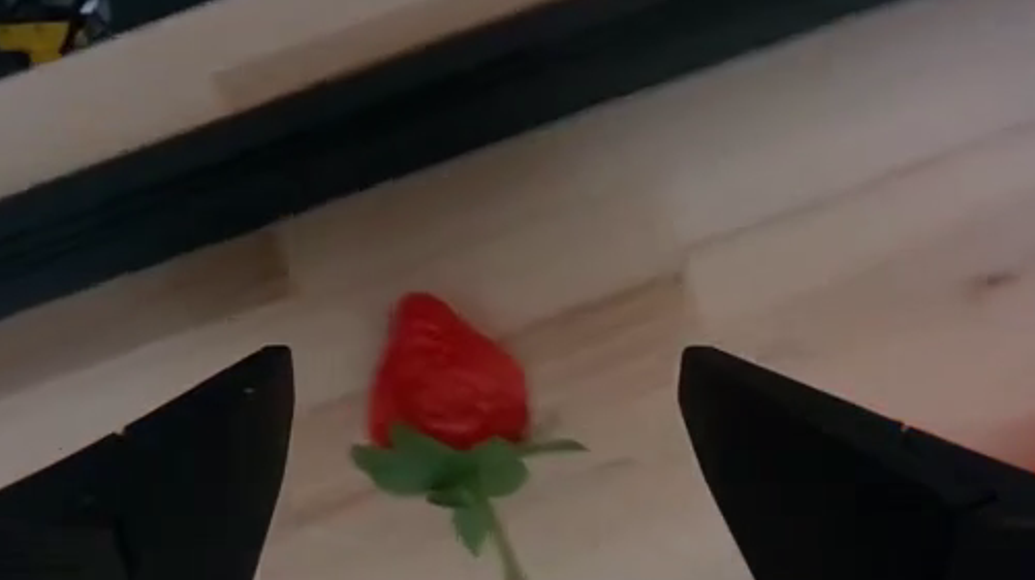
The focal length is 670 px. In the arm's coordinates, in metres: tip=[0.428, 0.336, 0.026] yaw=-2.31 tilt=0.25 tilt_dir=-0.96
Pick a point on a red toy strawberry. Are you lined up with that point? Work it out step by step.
Red toy strawberry: pixel (447, 380)
Going straight down, the gripper lands at: (486, 372)
Offset right in the image ≈ -0.006 m
Offset up in the image ≈ -0.002 m
Image right, in the arm's axes = (cos(yaw), sin(yaw)) = (cos(-2.31), sin(-2.31)) = (-0.674, -0.739)
Image up, in the arm's axes = (-sin(yaw), cos(yaw)) = (0.739, -0.674)
Move = offset right × image right + offset up × image up = -0.006 × (-0.674, -0.739) + (-0.002) × (0.739, -0.674) = (0.003, 0.006) m
Goal = tip + move = (0.428, 0.336) + (0.003, 0.006) = (0.431, 0.342) m
Distance to move = √(0.003² + 0.006²) = 0.007 m
Lined up (within 0.02 m)? 0.007 < 0.02, so yes
